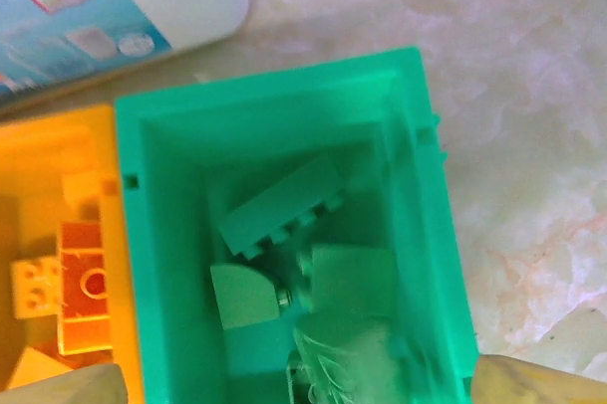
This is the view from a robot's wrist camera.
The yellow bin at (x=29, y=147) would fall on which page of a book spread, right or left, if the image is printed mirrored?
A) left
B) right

B) right

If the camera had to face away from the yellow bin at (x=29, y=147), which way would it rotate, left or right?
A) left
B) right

B) right

